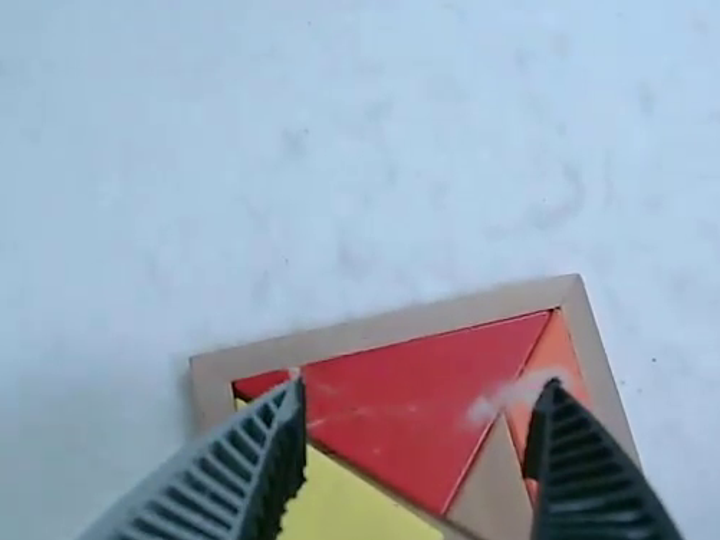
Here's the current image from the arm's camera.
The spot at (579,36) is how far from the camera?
Somewhere near 21.3 centimetres.

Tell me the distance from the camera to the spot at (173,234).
18.1 centimetres.

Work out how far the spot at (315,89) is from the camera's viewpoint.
Its depth is about 19.6 centimetres.

